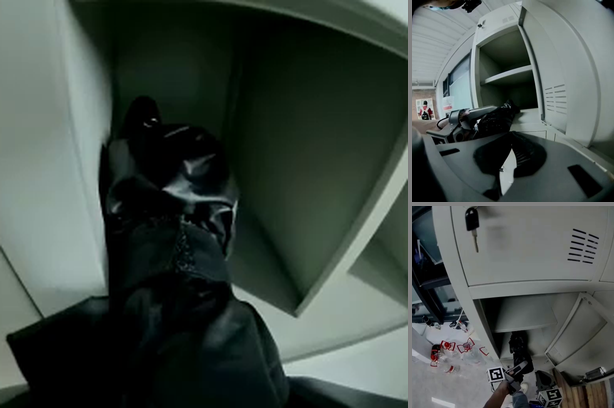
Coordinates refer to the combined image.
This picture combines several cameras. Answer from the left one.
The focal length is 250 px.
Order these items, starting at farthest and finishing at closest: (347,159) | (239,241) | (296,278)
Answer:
(239,241) → (296,278) → (347,159)

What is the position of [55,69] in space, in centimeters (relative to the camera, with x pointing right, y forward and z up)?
(-3.0, 4.7, 3.0)

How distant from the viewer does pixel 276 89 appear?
1.043ft

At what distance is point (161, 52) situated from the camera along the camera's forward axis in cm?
38.8

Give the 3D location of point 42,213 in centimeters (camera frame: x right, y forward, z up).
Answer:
(-4.5, 6.2, -0.1)

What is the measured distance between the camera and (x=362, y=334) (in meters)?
0.255

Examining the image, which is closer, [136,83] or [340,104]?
[340,104]

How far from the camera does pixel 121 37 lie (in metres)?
0.356

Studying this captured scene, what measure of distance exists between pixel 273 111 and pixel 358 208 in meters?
0.183

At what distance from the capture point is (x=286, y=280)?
301 millimetres

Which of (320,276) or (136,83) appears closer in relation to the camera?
(320,276)

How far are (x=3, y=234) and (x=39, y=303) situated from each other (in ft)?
0.121

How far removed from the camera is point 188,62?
408 millimetres

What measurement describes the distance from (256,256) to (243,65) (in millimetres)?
307

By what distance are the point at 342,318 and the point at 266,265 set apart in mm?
114

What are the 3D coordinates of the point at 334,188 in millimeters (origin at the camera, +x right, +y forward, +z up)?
(116, 220, 17)

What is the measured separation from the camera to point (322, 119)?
0.784 feet

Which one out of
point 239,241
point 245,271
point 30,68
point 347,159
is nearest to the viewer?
point 30,68

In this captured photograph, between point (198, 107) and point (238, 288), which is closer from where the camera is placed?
point (238, 288)

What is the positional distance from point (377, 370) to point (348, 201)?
0.211 m

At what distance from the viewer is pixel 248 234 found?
36.2 cm

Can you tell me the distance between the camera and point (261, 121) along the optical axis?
35.6 centimetres

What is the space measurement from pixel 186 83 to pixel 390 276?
1.482ft
